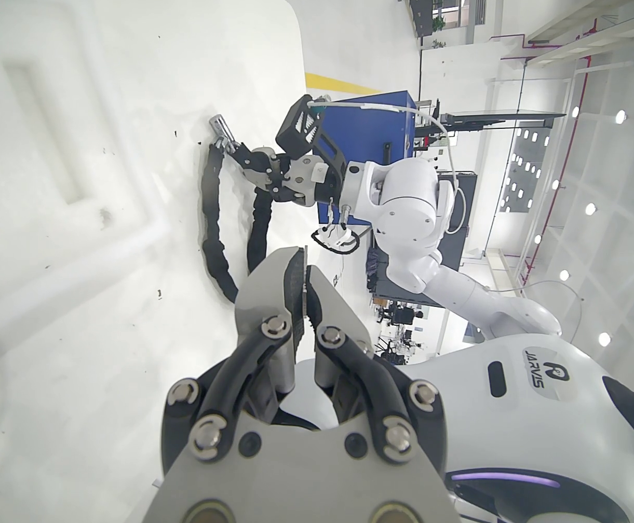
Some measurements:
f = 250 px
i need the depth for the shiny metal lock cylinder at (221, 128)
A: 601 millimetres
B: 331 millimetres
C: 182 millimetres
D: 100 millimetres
B: 331 millimetres
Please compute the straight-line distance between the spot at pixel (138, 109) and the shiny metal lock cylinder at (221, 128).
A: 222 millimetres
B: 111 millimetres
B: 111 millimetres
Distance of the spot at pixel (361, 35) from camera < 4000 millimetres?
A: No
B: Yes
B: Yes
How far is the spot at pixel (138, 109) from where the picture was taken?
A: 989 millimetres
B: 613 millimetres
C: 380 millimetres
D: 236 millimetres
D: 236 millimetres
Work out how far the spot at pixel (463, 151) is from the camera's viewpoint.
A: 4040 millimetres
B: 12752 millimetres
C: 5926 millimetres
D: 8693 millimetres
C: 5926 millimetres
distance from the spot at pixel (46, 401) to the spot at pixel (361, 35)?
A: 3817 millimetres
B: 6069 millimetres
A: 3817 millimetres
